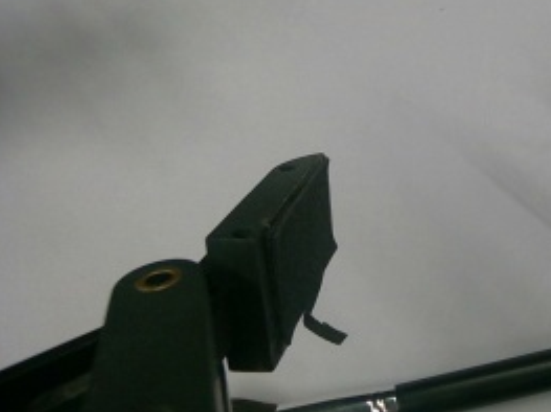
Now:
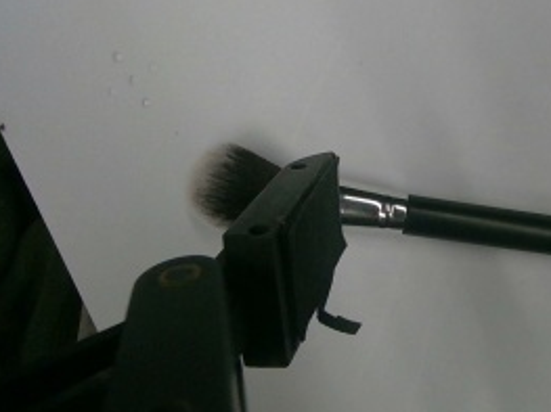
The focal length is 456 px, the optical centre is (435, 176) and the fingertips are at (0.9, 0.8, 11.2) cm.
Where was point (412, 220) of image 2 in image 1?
[406, 408]
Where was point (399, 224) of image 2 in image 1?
out of view
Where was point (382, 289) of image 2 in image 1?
out of view
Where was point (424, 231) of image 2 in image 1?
out of view
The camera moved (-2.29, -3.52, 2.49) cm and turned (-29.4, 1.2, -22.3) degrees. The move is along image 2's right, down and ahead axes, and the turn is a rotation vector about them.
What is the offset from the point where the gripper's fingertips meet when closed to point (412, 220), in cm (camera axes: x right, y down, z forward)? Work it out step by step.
Match in image 1: (406, 408)
Lens distortion: small
Without the rotation = (406, 408) rotated by (29.4, -1.2, 22.3) degrees = (365, 136)
Shift in y = 136 − 220 = -84 px
Pixels from centre = 136 − 176 = -40 px
Depth = (focal length × move down − pixels from centre × move ahead) / shift = (456 × (-3.52) − (-40) × 2.49) / (-84) = (-1605.12 − (-99.6)) / (-84) = -1505.52 / (-84) = 17.9 cm
Right of the camera = (x − centre x) × depth / focal length = (412 − 435) × 17.9 / 456 = -0.9 cm
Down from the camera = (y − centre y) × depth / focal length = (220 − 176) × 17.9 / 456 = 1.7 cm
From the fingertips = (right, down, depth) − fingertips = (-0.9, 1.7, 17.9) − (0.9, 0.8, 11.2) = (-1.8, 0.9, 6.7) cm
Is that point where the fingertips would close? no
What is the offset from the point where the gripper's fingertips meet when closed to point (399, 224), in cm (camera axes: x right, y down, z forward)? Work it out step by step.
Match in image 1: out of view, so can't triangulate
Depth by eye ≈ 17.9 cm
Right of the camera = (x − centre x) × depth / focal length = (399 − 435) × 17.9 / 456 = -1.4 cm
Down from the camera = (y − centre y) × depth / focal length = (224 − 176) × 17.9 / 456 = 1.9 cm
From the fingertips = (right, down, depth) − fingertips = (-1.4, 1.9, 17.9) − (0.9, 0.8, 11.2) = (-2.3, 1.1, 6.7) cm
Is that point where the fingertips would close? no
